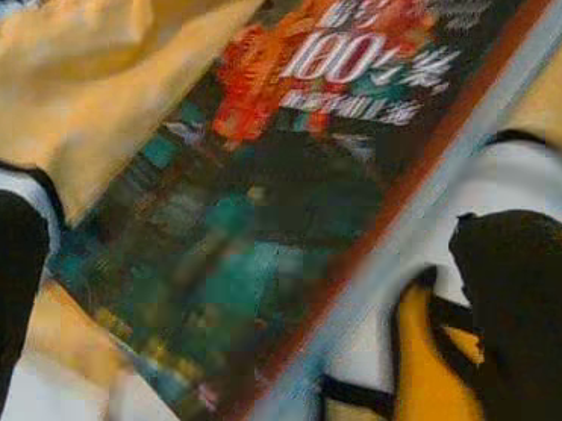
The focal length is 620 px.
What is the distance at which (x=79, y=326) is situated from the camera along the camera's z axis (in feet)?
0.780

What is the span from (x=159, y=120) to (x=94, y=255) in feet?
0.235

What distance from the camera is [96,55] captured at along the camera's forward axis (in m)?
0.288

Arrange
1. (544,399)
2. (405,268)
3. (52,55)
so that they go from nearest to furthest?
(544,399)
(405,268)
(52,55)

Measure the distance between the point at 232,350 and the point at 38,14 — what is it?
203mm

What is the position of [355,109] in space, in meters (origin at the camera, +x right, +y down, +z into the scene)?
(0.025, -0.034, 0.211)

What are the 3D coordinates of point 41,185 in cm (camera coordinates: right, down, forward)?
(-10.6, -1.1, 26.4)

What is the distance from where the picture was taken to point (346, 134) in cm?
20.6

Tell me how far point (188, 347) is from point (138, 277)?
46mm

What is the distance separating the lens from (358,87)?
0.217 metres

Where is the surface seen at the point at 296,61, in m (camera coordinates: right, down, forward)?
(0.006, -0.060, 0.251)

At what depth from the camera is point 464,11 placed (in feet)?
0.680

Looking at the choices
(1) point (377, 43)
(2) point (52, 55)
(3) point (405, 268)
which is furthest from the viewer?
(2) point (52, 55)

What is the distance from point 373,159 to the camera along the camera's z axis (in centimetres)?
19.3

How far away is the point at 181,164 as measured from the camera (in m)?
0.256

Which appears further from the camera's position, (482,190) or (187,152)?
(187,152)

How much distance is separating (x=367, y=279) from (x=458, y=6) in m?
0.100

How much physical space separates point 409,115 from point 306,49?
7.2cm

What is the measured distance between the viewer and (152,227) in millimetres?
238

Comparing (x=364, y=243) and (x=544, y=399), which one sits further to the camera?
(x=364, y=243)

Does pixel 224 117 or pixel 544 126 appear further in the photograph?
pixel 224 117

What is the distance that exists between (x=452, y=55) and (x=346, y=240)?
70mm

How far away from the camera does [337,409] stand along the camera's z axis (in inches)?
6.52
